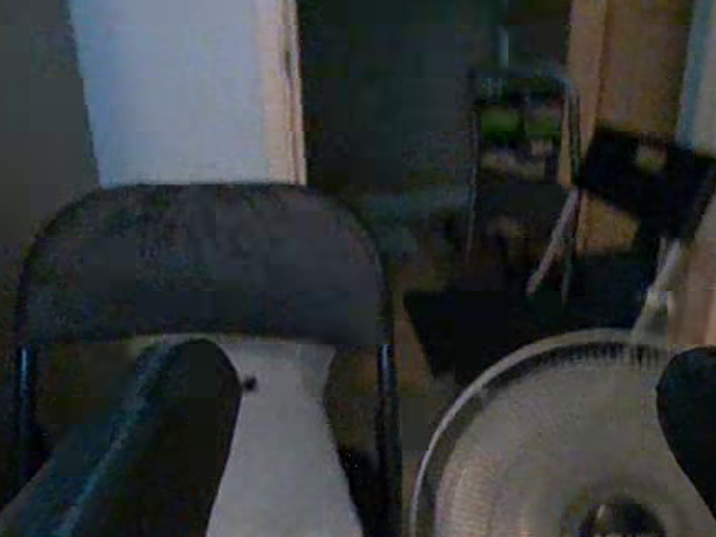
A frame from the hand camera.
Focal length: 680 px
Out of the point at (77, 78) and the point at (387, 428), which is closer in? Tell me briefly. The point at (387, 428), by the look of it.
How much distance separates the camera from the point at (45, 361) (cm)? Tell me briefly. Close to 78.3 cm.
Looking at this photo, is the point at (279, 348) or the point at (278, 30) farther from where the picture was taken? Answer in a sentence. The point at (278, 30) lies farther out.
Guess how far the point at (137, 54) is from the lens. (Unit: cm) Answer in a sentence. The depth is 101.1 cm.
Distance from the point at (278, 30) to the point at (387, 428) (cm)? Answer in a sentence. I'd say 60.8 cm.
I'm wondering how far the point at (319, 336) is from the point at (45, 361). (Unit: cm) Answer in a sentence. It's about 31.7 cm.
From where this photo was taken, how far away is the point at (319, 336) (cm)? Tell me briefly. Around 74.7 cm.
